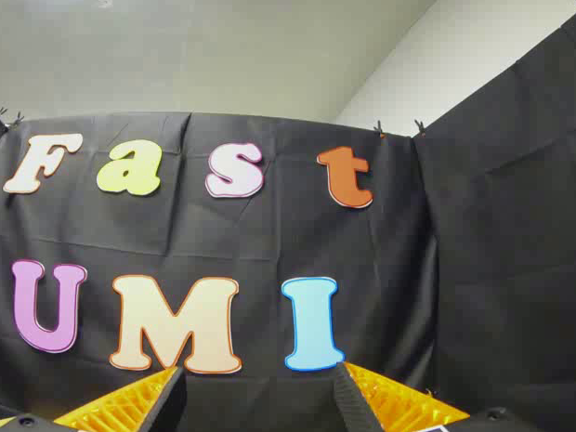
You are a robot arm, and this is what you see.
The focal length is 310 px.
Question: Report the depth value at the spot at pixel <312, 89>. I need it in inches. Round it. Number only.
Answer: 78

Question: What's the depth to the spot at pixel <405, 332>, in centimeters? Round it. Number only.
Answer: 76

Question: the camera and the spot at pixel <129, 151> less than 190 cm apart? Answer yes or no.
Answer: Yes.

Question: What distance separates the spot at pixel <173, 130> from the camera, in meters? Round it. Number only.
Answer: 0.85

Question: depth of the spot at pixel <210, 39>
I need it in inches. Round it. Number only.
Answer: 58

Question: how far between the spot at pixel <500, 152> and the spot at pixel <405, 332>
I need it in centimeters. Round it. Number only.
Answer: 68

